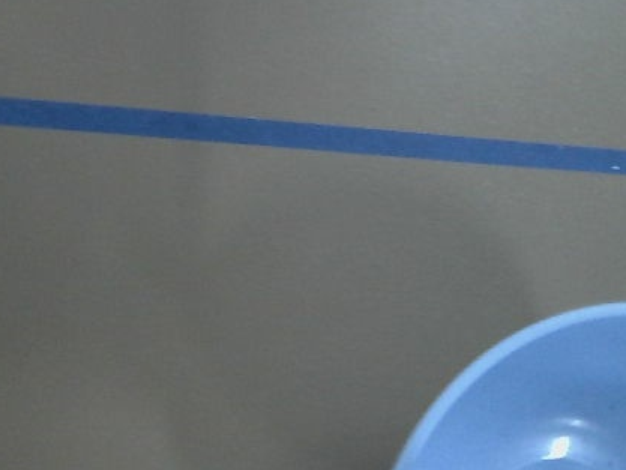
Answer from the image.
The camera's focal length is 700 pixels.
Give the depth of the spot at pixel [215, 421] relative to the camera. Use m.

It's 0.244 m away.

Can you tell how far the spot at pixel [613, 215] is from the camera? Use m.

The depth is 0.275 m.

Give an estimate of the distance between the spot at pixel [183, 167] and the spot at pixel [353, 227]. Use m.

Estimated: 0.066 m.

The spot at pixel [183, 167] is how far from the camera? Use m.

It's 0.253 m away.

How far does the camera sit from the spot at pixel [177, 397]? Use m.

The camera is 0.244 m from the spot at pixel [177, 397].

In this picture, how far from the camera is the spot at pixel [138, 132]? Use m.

0.252 m.

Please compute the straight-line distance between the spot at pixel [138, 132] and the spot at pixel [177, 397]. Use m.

That's roughly 0.095 m.

